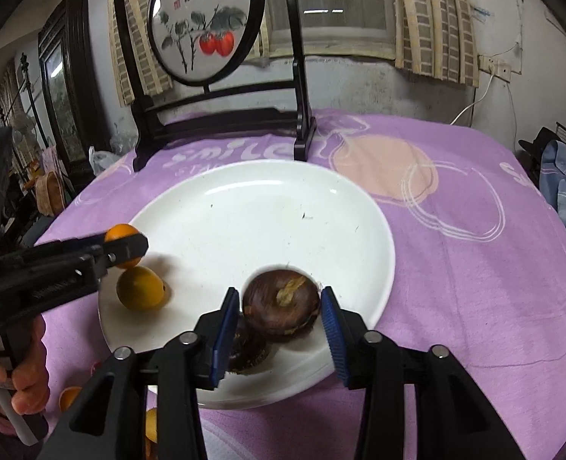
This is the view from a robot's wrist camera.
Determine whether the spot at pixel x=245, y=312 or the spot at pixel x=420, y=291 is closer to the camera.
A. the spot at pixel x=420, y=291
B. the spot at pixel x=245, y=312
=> B
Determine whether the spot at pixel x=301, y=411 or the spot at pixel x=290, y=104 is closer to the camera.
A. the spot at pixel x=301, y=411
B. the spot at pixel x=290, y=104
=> A
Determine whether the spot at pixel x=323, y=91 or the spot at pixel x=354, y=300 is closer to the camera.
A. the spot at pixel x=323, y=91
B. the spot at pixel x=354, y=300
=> B
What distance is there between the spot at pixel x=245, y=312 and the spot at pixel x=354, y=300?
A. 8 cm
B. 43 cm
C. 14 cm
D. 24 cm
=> A
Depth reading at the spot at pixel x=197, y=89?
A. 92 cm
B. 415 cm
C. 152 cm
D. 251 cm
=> A
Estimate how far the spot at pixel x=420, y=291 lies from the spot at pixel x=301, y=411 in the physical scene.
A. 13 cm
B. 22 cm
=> A
